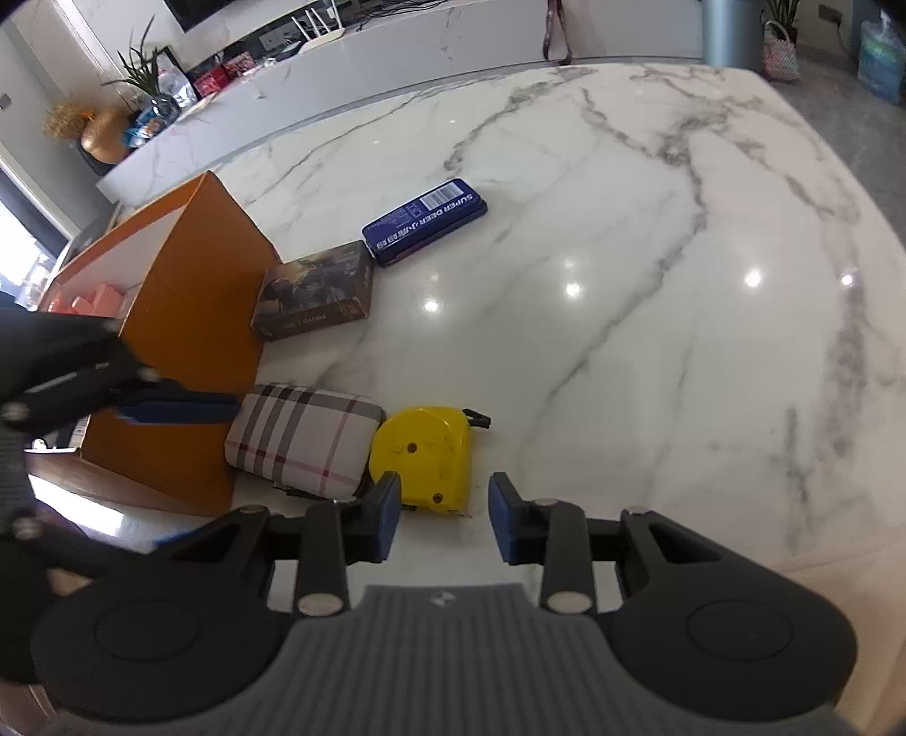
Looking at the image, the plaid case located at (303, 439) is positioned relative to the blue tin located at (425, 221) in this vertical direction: down.
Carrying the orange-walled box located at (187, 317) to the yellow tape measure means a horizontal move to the right in the frame.
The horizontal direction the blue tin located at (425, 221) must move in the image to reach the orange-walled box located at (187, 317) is left.
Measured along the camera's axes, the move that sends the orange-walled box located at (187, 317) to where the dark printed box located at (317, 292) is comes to 7.2 cm right, 2.1 cm up and 4.9 cm forward.
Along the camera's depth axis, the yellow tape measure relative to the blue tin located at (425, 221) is closer.
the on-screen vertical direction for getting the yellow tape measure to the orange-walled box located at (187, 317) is up
